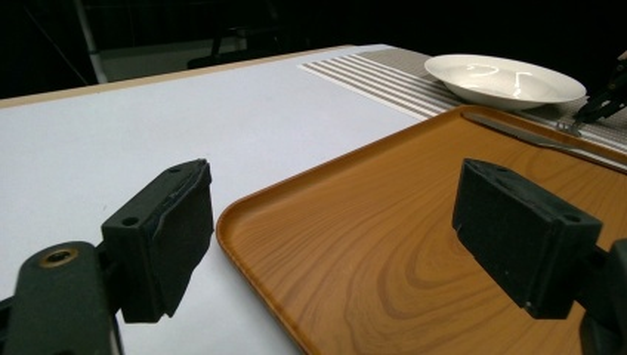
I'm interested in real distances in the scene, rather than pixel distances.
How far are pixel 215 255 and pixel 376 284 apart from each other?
0.105m

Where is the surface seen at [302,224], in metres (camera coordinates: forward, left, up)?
(0.235, 0.008, -0.034)

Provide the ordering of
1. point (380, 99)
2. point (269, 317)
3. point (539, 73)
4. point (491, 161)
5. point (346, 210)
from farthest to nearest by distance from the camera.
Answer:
1. point (539, 73)
2. point (380, 99)
3. point (491, 161)
4. point (346, 210)
5. point (269, 317)

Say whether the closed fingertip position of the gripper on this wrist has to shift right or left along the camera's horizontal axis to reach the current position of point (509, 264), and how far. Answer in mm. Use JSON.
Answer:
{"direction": "right", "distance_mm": 40}

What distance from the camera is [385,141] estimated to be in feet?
1.082

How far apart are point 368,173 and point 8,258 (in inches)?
10.48

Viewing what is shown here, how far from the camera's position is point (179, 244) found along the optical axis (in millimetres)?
78

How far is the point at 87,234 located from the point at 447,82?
43.2cm

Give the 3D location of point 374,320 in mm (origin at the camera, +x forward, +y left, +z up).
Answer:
(175, -33, -78)

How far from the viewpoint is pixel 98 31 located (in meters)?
1.849

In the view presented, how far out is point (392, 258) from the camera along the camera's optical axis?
212mm

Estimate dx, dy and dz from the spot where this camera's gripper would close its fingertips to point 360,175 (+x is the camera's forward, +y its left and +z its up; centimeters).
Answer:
(17.9, -3.2, 0.4)

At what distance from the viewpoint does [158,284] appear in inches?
2.74

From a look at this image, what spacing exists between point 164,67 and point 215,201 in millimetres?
1664

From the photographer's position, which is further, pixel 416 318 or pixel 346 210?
pixel 346 210

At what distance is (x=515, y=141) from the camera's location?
36.0 cm

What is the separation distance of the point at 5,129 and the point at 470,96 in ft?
1.783

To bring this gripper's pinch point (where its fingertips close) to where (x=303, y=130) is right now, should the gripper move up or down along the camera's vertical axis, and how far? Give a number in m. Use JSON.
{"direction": "up", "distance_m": 0.055}

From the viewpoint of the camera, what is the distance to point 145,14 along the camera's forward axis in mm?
1938

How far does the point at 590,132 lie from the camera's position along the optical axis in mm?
394

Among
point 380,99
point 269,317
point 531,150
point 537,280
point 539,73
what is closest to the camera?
point 537,280

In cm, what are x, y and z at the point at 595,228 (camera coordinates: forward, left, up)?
(6.7, -5.9, -1.1)

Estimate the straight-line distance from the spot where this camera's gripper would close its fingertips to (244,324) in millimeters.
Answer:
109

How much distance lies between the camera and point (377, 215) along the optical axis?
0.808 ft

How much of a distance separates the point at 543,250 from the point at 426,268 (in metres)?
0.144

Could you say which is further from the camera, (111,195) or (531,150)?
(531,150)
